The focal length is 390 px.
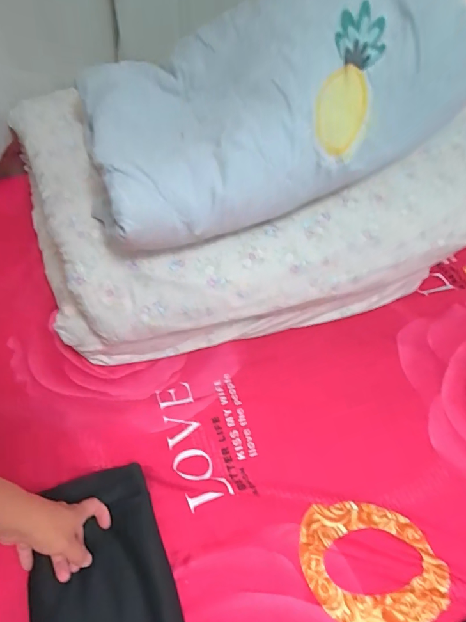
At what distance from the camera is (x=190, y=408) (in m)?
0.59

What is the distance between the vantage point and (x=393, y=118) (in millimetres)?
500

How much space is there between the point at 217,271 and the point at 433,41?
0.38 m

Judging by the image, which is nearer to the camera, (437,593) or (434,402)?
(437,593)

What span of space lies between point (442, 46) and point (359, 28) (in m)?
0.10

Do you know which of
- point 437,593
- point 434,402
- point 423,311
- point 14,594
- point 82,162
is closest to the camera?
point 14,594

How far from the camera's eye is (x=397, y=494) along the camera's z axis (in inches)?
22.04

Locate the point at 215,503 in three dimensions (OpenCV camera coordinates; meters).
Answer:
(-0.024, 0.261, 0.512)

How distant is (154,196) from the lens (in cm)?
42.9

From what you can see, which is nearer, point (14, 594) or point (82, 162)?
point (14, 594)

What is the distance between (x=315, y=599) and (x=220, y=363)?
34.4 centimetres

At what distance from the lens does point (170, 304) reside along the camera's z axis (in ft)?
1.70

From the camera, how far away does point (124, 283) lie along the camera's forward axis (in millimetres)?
505

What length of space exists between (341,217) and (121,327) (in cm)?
33.8

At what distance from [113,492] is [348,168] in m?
0.51

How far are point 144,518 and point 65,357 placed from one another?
11.01 inches

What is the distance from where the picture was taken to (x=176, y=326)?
1.779 ft

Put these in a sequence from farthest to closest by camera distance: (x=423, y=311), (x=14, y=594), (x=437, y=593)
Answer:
(x=423, y=311) > (x=437, y=593) > (x=14, y=594)

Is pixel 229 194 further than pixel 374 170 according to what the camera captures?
No

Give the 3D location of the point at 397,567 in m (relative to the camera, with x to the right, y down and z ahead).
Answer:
(0.210, 0.328, 0.489)

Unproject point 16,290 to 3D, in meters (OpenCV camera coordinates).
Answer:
(-0.376, -0.033, 0.673)

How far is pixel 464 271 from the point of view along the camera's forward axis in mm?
793

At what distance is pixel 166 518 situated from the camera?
0.50 m
